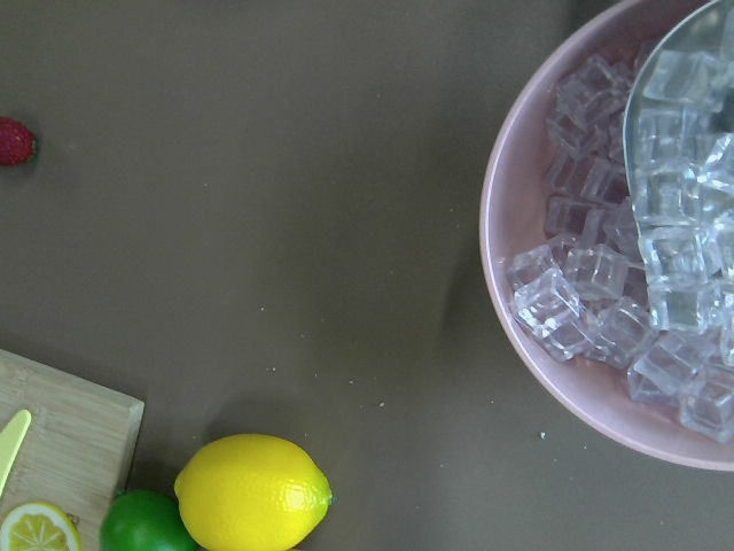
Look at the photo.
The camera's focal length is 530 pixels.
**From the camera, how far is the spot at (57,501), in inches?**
14.1in

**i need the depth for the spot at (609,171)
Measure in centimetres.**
26.9cm

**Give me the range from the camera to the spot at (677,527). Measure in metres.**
0.315m

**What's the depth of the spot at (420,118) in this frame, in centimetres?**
32.8cm

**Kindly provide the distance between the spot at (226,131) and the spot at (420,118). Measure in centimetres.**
12.7cm

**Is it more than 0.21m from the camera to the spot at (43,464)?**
Yes

